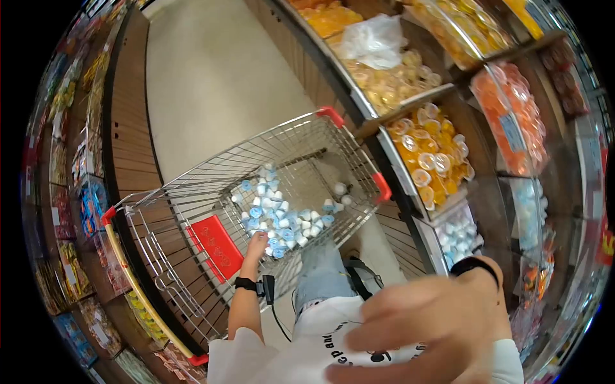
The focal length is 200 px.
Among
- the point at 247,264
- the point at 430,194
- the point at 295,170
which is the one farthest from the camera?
the point at 295,170

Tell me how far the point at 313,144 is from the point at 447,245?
2.158 ft

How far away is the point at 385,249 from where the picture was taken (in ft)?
4.035

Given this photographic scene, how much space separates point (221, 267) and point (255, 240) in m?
0.184

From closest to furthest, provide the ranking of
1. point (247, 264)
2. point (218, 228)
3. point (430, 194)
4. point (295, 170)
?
1. point (247, 264)
2. point (430, 194)
3. point (218, 228)
4. point (295, 170)

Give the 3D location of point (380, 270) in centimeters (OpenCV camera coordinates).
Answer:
(42.2, 59.2, 126.3)

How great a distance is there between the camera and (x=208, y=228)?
0.600 metres

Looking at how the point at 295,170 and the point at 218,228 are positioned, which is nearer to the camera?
the point at 218,228

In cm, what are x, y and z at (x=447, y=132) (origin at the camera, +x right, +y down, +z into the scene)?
(42.0, -18.2, 53.9)

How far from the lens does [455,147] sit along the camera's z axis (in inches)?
19.91

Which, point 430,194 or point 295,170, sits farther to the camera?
point 295,170

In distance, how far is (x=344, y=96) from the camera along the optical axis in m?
0.656

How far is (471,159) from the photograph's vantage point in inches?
20.70

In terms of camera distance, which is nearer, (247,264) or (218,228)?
(247,264)

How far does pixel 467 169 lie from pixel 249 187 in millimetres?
843

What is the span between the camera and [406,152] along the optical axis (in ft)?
1.686

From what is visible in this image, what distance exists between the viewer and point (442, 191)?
52.8 centimetres

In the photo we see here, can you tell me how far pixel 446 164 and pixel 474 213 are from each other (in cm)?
32.6

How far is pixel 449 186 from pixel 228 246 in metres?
0.787

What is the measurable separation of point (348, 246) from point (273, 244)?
21.01 inches

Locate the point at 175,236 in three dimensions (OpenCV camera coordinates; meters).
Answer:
(-0.894, 0.306, 0.943)

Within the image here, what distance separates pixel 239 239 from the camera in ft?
2.425

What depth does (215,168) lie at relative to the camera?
554 millimetres
